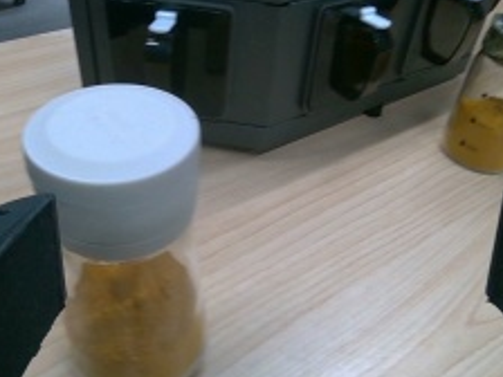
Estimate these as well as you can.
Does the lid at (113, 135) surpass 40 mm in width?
yes
